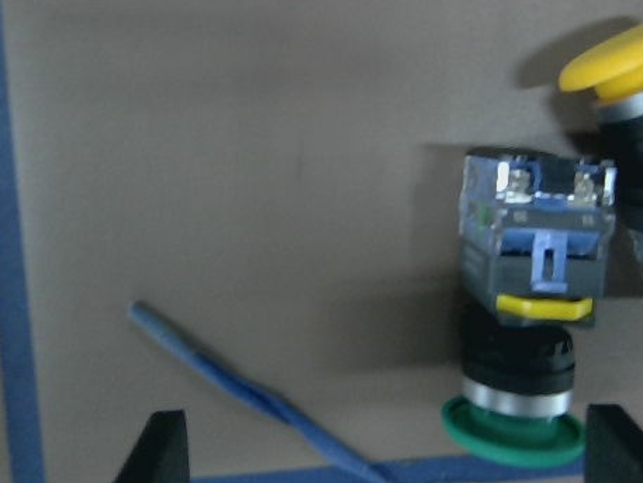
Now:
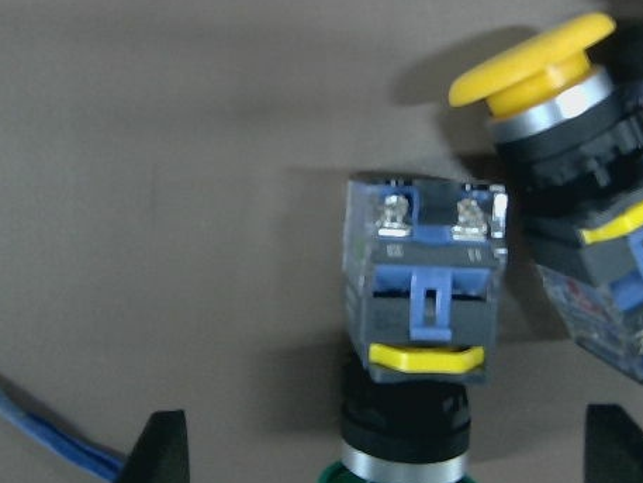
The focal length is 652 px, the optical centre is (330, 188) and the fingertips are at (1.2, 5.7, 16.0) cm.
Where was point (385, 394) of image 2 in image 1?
[505, 337]
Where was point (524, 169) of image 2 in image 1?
[627, 147]
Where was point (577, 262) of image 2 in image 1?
out of view
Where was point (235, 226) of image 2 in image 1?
[369, 193]
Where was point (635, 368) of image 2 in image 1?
out of view
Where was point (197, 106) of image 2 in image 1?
[336, 89]
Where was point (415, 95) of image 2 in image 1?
[527, 79]
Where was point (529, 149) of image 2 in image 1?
[632, 130]
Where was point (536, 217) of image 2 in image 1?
[635, 188]
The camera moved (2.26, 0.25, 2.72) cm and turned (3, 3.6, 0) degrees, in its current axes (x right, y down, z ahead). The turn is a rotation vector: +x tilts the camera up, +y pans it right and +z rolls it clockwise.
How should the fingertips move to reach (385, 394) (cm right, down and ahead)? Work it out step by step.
In image 1: (505, 337)
Lens distortion: small
Corrected for the turn = (505, 337) rotated by (-3, -3.6, 0) degrees = (464, 371)
Shift in x = 464 - 385 = 79 px
Pixels from centre = 464 - 330 = 134 px
Depth = (focal length * move right - pixels from centre * move ahead) / shift = (652 * 2.26 - 134 * 2.72) / 79 = (1473.52 - 364.48) / 79 = 1109.04 / 79 = 14.0 cm
Right of the camera = (x - centre x) * depth / focal length = (385 - 330) * 14.0 / 652 = 1.2 cm
Down from the camera = (y - centre y) * depth / focal length = (394 - 188) * 14.0 / 652 = 4.4 cm
From the fingertips = (right, down, depth) - fingertips = (1.2, 4.4, 14.0) - (1.2, 5.7, 16.0) = (0.0, -1.3, -2.0) cm
Between the fingers? maybe
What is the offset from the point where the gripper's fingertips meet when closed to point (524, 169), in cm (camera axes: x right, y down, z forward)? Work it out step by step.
In image 1: (627, 147)
Lens distortion: small
Corrected for the turn = (627, 147) rotated by (-3, -3.6, 0) degrees = (578, 182)
Shift in x = 578 - 524 = 54 px
Pixels from centre = 578 - 330 = 248 px
Depth = (focal length * move right - pixels from centre * move ahead) / shift = (652 * 2.26 - 248 * 2.72) / 54 = (1473.52 - 674.56) / 54 = 798.96 / 54 = 14.8 cm
Right of the camera = (x - centre x) * depth / focal length = (524 - 330) * 14.8 / 652 = 4.4 cm
Down from the camera = (y - centre y) * depth / focal length = (169 - 188) * 14.8 / 652 = -0.4 cm
From the fingertips = (right, down, depth) - fingertips = (4.4, -0.4, 14.8) - (1.2, 5.7, 16.0) = (3.2, -6.1, -1.2) cm
Between the fingers? no
